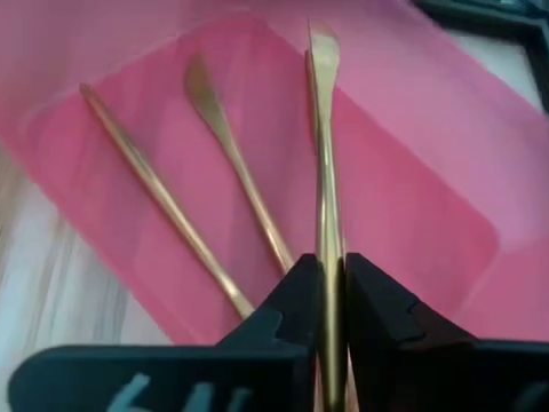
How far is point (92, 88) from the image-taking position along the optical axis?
211 mm

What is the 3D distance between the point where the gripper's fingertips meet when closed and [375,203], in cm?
12.1

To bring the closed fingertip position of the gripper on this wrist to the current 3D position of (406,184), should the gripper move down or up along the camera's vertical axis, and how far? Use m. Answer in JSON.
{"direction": "up", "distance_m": 0.033}

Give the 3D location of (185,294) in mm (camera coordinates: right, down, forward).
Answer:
(-41, 42, 174)

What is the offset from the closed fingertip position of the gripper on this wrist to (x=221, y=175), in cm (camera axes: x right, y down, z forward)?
(-4.4, -3.6, 9.4)

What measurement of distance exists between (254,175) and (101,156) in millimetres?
81

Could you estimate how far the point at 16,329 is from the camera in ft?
0.520

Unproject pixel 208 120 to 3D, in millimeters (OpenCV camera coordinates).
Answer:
(-38, -49, 214)

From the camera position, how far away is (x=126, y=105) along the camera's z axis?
21.1cm

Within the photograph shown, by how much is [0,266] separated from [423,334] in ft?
0.597

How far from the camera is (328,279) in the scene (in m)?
0.096

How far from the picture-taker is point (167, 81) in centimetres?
22.3

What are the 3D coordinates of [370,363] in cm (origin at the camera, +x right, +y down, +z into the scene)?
(2.0, 3.3, 7.6)

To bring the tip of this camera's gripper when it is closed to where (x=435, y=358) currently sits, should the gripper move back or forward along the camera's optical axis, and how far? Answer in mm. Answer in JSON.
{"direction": "back", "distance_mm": 58}

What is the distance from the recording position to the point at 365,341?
0.258 ft

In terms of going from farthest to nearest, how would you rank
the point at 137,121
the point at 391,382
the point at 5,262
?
1. the point at 137,121
2. the point at 5,262
3. the point at 391,382

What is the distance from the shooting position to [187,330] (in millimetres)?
168

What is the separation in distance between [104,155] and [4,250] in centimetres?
6.3

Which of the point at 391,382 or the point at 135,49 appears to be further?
the point at 135,49

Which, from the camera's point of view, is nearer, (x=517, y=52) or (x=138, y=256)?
(x=138, y=256)

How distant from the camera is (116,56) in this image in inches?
8.70

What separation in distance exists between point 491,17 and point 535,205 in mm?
165

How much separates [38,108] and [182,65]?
0.083 m

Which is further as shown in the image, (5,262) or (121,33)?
(121,33)

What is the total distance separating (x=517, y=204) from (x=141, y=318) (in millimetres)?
218

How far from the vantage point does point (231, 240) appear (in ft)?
0.620

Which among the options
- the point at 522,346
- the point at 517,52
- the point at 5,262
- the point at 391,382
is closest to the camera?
the point at 522,346
